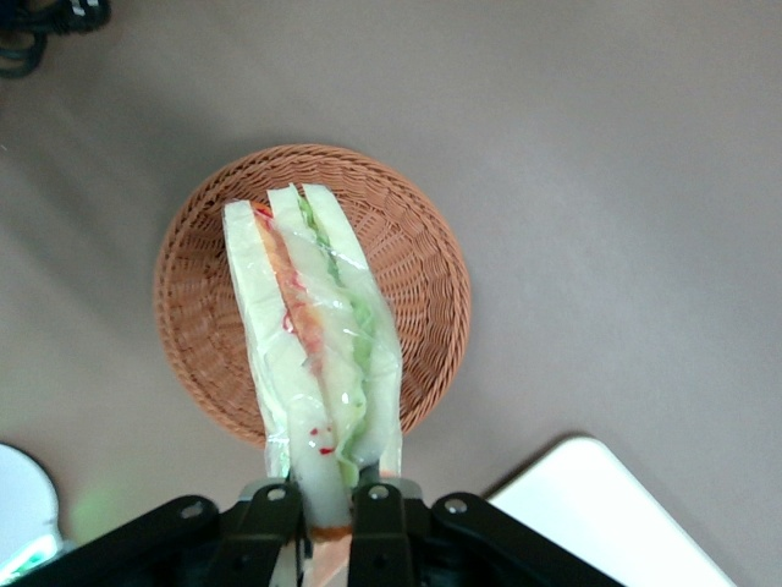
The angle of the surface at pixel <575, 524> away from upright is 89°.
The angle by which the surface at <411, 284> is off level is 4°.
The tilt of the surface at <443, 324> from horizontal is 62°.
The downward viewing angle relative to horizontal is 78°.
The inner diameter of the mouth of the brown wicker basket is 27 cm.
